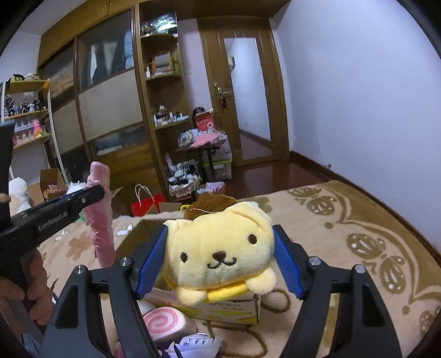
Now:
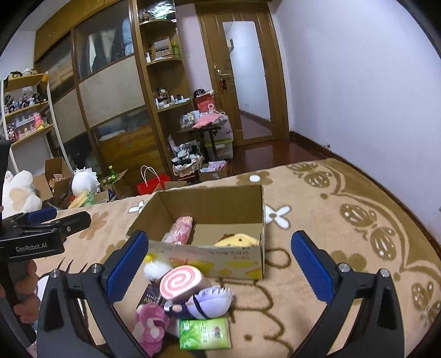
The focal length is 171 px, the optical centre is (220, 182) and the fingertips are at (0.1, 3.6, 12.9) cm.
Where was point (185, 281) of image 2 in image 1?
[167, 324]
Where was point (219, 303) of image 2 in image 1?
[203, 353]
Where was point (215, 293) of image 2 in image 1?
[199, 344]
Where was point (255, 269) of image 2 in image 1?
[249, 317]
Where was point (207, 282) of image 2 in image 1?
[192, 326]
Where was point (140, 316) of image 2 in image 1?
[118, 351]
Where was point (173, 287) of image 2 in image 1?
[154, 330]
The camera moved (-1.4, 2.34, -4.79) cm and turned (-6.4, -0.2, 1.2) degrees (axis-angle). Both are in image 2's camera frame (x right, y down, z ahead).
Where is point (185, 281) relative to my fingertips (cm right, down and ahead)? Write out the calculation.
In image 1: (167, 324)
Lens distortion: too large to triangulate
Depth ~ 24.1 cm
Right of the camera ~ -5.8 cm
Down from the camera ~ 16.2 cm
Offset = (right, down, depth) - fingertips = (-5.8, 16.2, 24.1) - (0.1, 3.6, 12.9) = (-5.9, 12.6, 11.2) cm
If I closed now, would that point be between the fingertips? no
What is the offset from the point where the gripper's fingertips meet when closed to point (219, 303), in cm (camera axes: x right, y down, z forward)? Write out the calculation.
In image 1: (203, 353)
Lens distortion: too large to triangulate
Depth ~ 19.8 cm
Right of the camera ~ -0.1 cm
Down from the camera ~ 17.3 cm
Offset = (right, down, depth) - fingertips = (-0.1, 17.3, 19.8) - (0.1, 3.6, 12.9) = (-0.2, 13.7, 6.9) cm
If I closed now, would that point be between the fingertips? no
